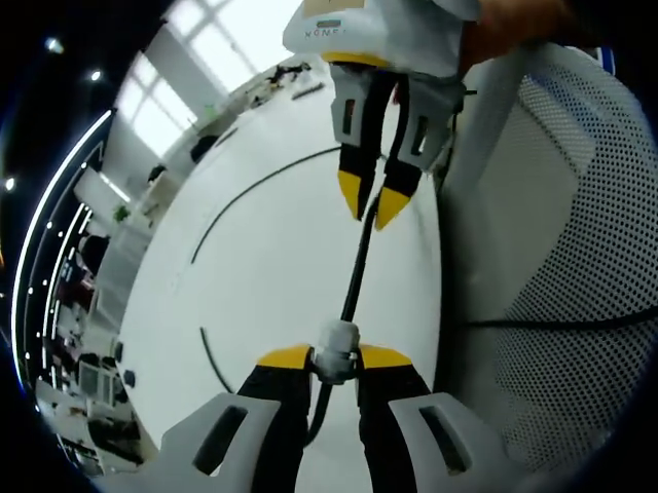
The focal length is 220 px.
Between the point at (338,339) and the point at (261,197), the lens is nearest to the point at (338,339).
The point at (230,90) sits 1.937 m from the camera.
From where the picture was taken, the point at (320,145) is about 0.468 m away.
The point at (333,283) sits 0.270 m from the camera.
Straight-line distance, the point at (338,339) to the point at (295,291): 0.195 m.
From the lens, the point at (292,168) is about 0.461 m away.
In camera coordinates, the point at (295,291) has a depth of 0.289 m.
